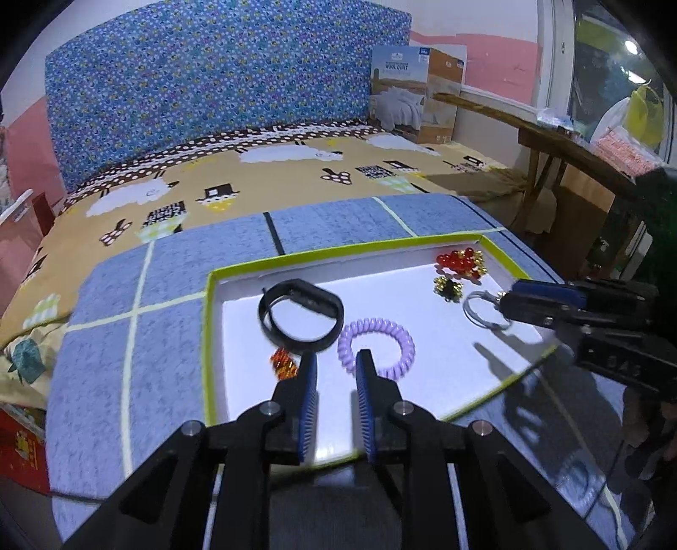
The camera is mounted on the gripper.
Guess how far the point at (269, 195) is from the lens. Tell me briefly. 20.8 in, roughly.
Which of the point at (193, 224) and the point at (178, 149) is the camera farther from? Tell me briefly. My answer is the point at (178, 149).
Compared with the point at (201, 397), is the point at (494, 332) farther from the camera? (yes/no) yes
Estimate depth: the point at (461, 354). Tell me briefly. That's 7.1 in.
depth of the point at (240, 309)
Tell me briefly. I'd estimate 8.0 in.
